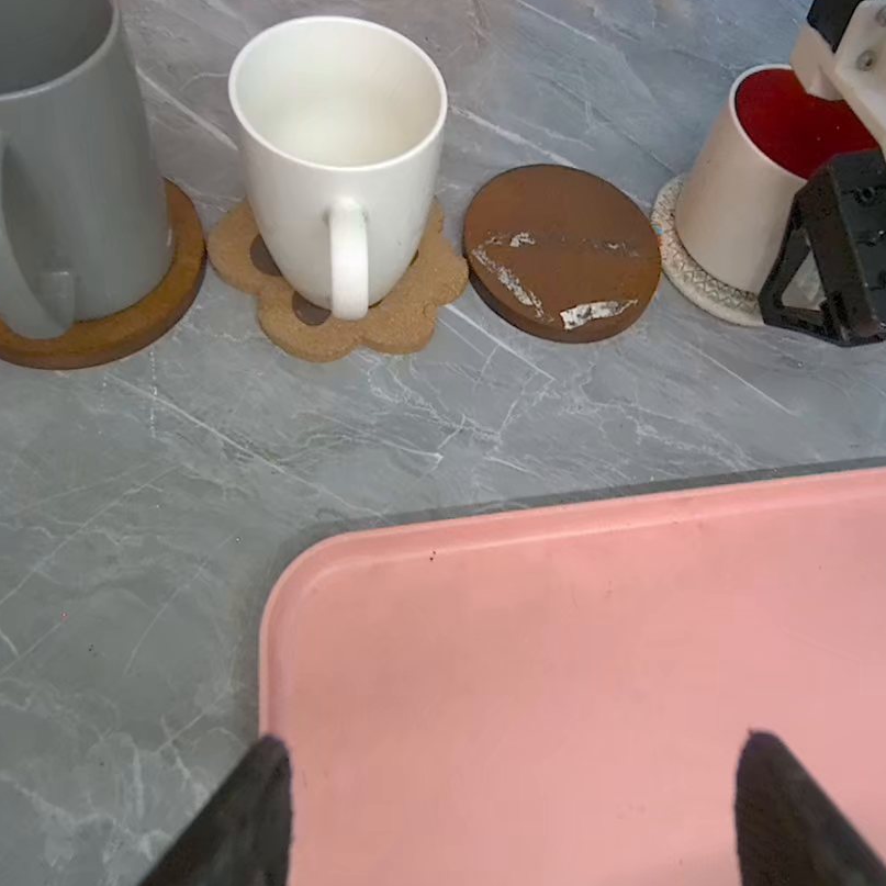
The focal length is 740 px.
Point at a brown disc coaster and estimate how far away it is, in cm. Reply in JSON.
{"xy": [100, 339], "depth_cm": 32.1}
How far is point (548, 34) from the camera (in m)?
0.511
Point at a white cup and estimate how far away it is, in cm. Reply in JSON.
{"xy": [335, 88], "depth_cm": 32.0}
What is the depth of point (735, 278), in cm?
39.9
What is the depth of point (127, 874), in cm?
23.9
